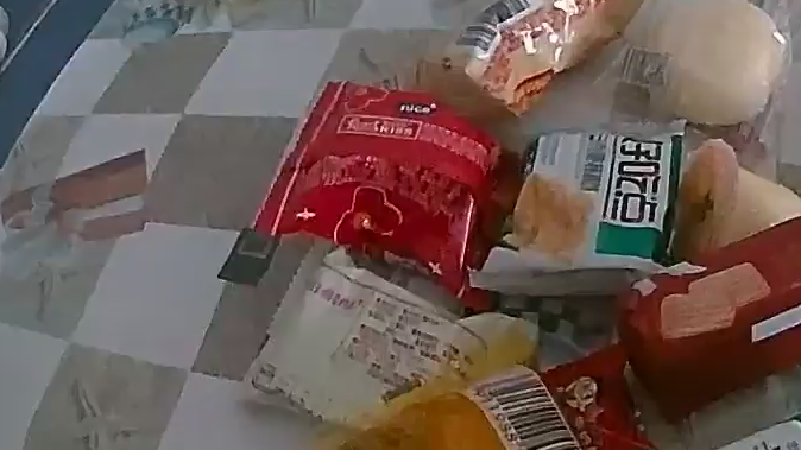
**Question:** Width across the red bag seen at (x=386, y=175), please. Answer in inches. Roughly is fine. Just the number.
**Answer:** 3

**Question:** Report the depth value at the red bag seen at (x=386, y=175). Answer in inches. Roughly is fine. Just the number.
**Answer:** 9

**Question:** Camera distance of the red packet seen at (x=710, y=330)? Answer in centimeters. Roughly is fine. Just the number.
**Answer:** 19

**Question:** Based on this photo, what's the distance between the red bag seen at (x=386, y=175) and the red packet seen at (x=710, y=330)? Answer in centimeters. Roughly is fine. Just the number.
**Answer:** 11

